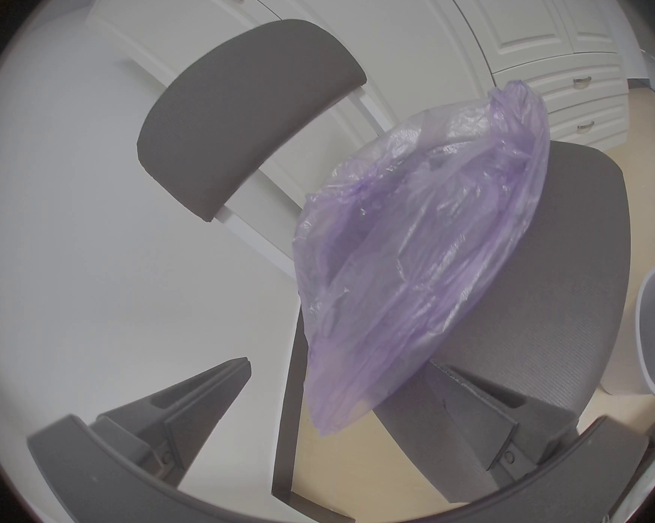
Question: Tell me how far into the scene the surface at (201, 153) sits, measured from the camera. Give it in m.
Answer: Depth: 0.220 m.

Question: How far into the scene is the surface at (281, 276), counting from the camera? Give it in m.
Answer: That's 0.854 m.

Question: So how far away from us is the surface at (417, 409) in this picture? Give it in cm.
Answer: Its depth is about 11.1 cm.

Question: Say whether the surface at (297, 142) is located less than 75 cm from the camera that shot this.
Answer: yes

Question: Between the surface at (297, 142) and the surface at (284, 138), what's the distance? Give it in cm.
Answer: About 36.7 cm.

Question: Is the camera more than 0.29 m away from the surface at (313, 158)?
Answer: yes

